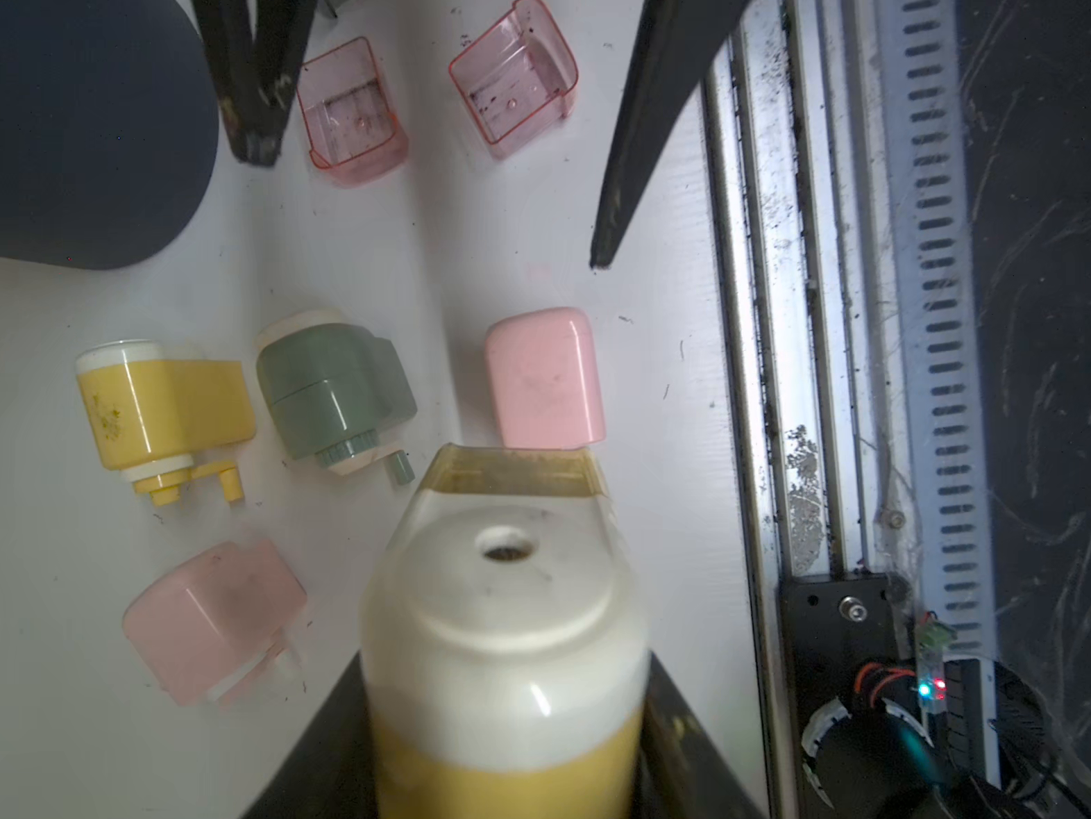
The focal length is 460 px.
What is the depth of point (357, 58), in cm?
29.3
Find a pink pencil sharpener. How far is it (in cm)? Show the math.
Pixel: (537, 346)
Edge pixels: (490, 388), (597, 373)
Size in the image = sqrt((597 - 490)^2 + (388 - 373)^2) = 108 px
Physical size: about 5.1 cm
Depth = focal length * physical size / size in the image = 460 * 5.1 / 108 = 21.7 cm
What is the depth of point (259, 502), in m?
0.326
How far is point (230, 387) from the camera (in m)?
0.304
